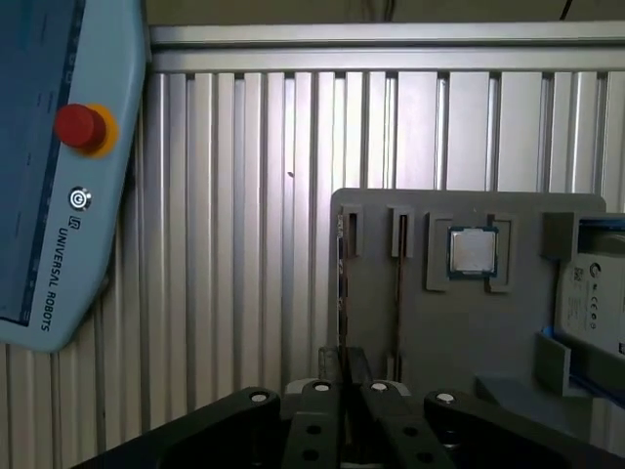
| the spot at pixel 145,46 depth value | 0.271 m. |
| distance from camera to the spot at pixel 458,142 | 0.295 m. |
| the spot at pixel 210,330 z distance from camera | 0.314 m. |
| range to the spot at pixel 341,203 | 0.297 m. |
| depth at the spot at pixel 310,218 | 0.304 m. |
